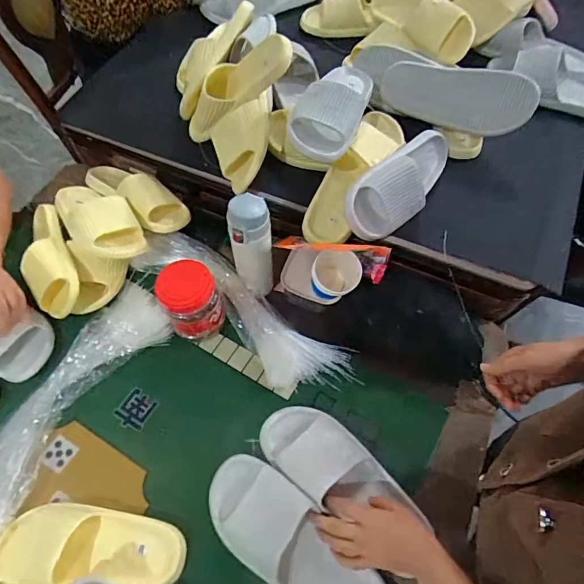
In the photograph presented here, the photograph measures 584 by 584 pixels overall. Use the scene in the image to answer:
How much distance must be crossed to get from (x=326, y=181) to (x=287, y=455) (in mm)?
452

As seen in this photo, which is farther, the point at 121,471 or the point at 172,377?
the point at 172,377

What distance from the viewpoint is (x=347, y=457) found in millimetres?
626

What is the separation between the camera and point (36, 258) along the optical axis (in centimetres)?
73.0

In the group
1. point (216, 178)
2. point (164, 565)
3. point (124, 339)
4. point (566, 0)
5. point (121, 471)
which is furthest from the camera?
point (566, 0)

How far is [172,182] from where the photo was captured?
2.909 feet

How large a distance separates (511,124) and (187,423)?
777 mm

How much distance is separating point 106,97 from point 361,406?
41.20 inches

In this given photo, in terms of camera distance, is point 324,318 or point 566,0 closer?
point 324,318

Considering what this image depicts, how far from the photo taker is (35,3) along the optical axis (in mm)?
1258

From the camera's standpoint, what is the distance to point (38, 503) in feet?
2.107

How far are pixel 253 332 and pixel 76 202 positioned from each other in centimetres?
43.3

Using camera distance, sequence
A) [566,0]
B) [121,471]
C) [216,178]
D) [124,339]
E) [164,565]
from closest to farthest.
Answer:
[164,565] → [121,471] → [124,339] → [216,178] → [566,0]

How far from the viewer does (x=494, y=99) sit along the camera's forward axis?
2.536 ft

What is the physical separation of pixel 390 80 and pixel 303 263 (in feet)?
1.287

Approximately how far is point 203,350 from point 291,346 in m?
0.161

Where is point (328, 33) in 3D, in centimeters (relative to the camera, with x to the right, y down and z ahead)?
(8.7, -61.4, 102.2)

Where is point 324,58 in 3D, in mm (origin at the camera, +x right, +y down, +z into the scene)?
(72, -525, 968)

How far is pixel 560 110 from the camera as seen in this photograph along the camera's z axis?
2.910 feet

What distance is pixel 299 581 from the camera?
57.9 cm

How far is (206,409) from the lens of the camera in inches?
28.29

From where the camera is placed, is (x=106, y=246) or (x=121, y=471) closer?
(x=121, y=471)

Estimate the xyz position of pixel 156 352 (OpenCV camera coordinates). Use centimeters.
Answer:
(-23.5, 10.6, 74.6)
